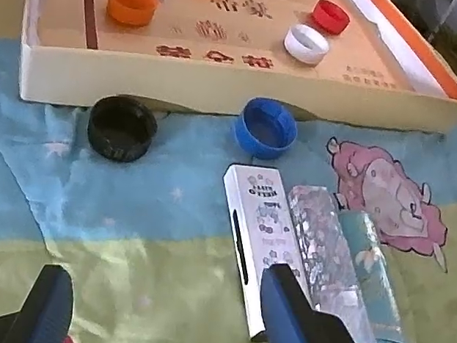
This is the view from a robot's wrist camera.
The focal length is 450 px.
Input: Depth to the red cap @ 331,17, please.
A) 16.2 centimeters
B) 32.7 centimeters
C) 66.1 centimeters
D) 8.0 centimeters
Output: B) 32.7 centimeters
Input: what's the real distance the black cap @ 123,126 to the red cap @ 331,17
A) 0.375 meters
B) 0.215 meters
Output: B) 0.215 meters
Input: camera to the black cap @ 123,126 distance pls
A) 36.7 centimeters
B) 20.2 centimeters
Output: B) 20.2 centimeters
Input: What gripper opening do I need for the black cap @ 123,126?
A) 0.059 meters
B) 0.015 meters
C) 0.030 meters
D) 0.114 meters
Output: C) 0.030 meters
